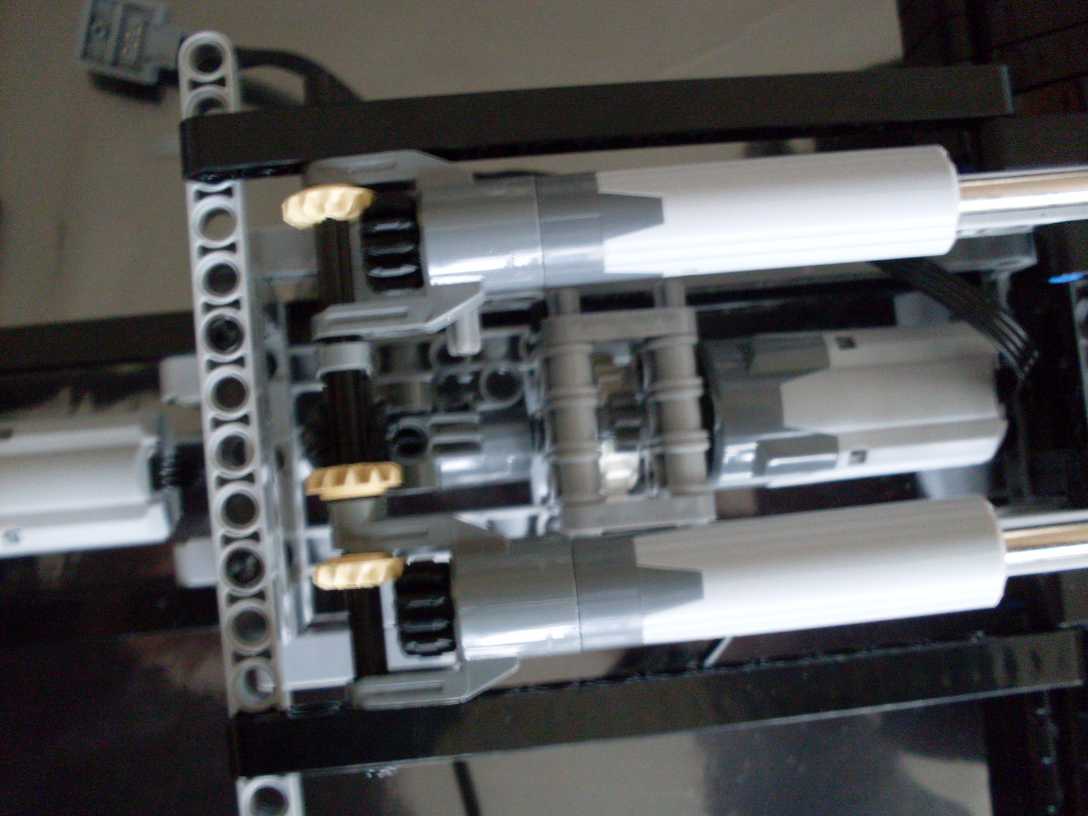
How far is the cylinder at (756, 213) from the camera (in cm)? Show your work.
Opposite edges: (604, 240), (958, 210)
True size ≈ 4.8 cm
Size in the image = sqrt((958 - 604)^2 + (240 - 210)^2) = 355 px
Focal length ≈ 1190 px
Distance = focal length * true size / size in the image = 1190 * 4.8 / 355 = 16.1 cm
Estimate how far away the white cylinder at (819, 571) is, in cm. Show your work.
Opposite edges: (643, 615), (1005, 573)
True size ≈ 4.8 cm
Size in the image = sqrt((1005 - 643)^2 + (615 - 573)^2) = 364 px
Distance = focal length * true size / size in the image = 1190 * 4.8 / 364 = 15.7 cm
